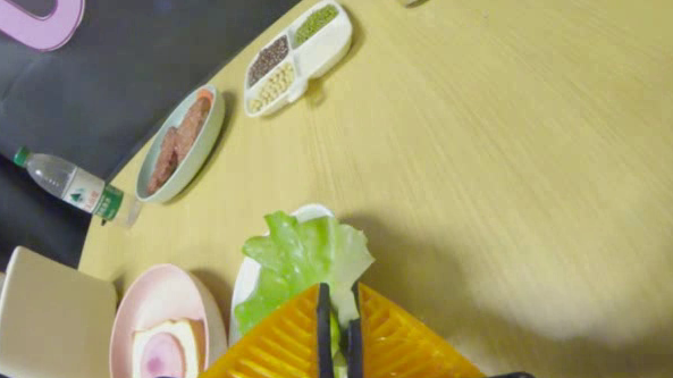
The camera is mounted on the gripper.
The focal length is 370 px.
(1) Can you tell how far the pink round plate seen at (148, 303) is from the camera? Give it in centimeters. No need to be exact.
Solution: It's 34 cm away.
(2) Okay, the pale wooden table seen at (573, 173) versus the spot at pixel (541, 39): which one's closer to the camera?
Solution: Looks like the pale wooden table seen at (573, 173).
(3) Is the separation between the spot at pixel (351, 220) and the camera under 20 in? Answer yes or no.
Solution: yes
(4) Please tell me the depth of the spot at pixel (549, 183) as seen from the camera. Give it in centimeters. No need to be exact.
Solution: Close to 16 cm.
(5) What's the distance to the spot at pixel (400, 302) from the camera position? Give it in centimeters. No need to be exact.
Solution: Around 19 cm.
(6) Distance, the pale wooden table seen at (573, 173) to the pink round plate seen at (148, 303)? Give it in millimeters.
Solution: About 396 mm, straight-line.
